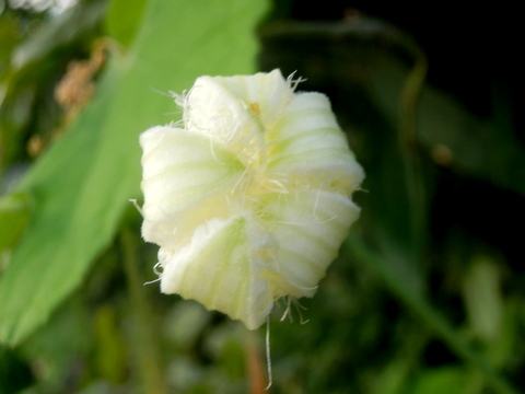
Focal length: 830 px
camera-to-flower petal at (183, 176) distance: 9.2 cm
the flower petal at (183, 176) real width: 1.3 cm
